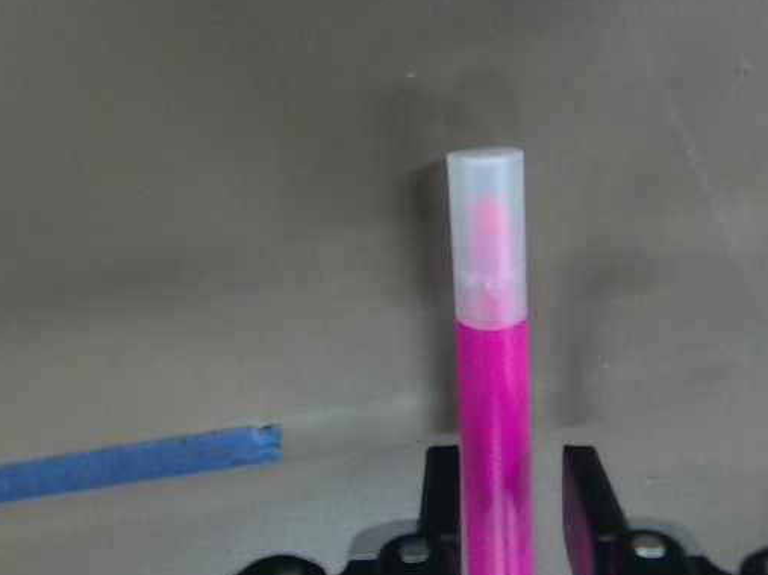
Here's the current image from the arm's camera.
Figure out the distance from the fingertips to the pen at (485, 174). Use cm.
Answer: 7.2
